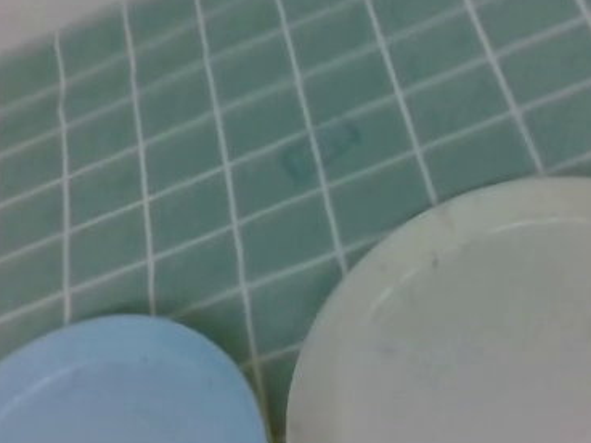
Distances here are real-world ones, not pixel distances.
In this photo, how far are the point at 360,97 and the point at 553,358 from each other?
191 millimetres

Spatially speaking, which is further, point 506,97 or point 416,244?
point 506,97

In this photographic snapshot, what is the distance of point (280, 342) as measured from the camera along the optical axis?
17.49 inches

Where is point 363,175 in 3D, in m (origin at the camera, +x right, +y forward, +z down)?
(0.034, 0.484, -0.023)

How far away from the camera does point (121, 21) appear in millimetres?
634

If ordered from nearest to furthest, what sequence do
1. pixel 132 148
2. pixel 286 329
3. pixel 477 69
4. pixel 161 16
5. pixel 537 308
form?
1. pixel 537 308
2. pixel 286 329
3. pixel 477 69
4. pixel 132 148
5. pixel 161 16

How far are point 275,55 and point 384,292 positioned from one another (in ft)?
0.636

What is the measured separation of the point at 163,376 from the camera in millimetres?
453

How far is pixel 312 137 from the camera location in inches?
20.22

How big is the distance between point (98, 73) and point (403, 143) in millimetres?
226

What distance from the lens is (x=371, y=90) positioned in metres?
0.517

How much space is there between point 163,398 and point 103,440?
0.108 feet

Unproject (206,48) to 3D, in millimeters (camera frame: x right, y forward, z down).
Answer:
(-54, 588, -105)

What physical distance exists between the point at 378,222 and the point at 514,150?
7.3 centimetres

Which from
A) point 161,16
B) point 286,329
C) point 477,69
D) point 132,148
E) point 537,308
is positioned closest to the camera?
point 537,308

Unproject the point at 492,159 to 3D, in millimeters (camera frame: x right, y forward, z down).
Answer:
(93, 459, -29)

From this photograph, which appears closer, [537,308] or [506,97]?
[537,308]

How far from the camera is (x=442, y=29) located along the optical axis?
1.715ft

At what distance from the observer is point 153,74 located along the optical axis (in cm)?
59.3

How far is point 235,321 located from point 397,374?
9.1 cm

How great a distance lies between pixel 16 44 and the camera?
0.653 metres

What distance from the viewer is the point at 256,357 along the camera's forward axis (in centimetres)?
44.5
